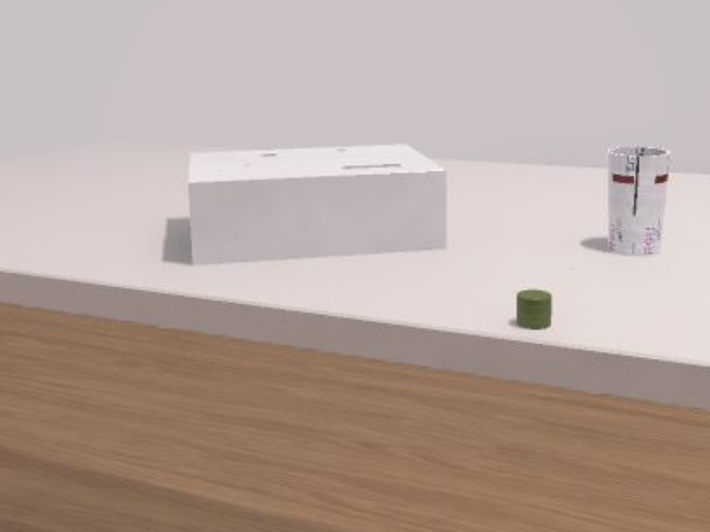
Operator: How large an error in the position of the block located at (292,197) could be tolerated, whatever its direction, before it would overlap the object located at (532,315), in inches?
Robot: approx. 7 inches
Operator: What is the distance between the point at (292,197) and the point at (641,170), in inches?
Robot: approx. 11 inches
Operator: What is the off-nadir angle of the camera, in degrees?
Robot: approx. 75 deg
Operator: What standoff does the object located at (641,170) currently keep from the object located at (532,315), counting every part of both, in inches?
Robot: approx. 7 inches
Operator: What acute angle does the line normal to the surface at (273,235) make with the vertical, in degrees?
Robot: approx. 90 deg
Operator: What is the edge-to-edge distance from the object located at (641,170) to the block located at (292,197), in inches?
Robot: approx. 5 inches
